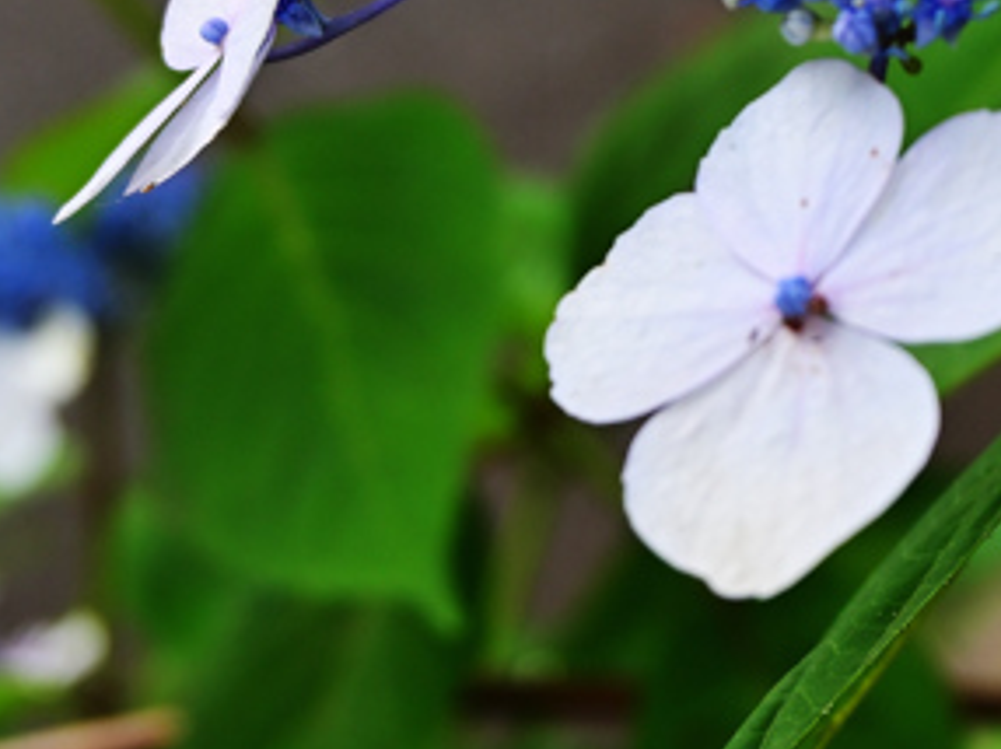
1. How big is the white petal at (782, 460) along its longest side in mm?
21 mm
